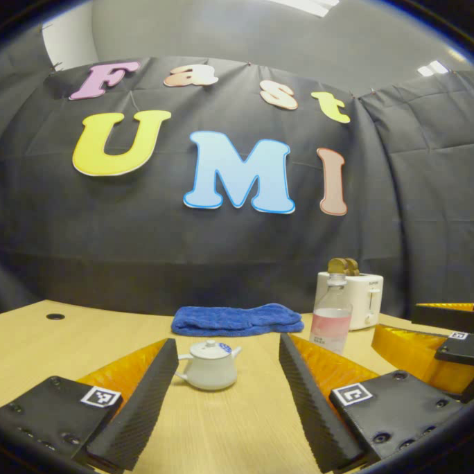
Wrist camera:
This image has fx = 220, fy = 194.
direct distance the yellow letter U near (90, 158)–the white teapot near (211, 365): 78 cm
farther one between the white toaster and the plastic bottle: the white toaster
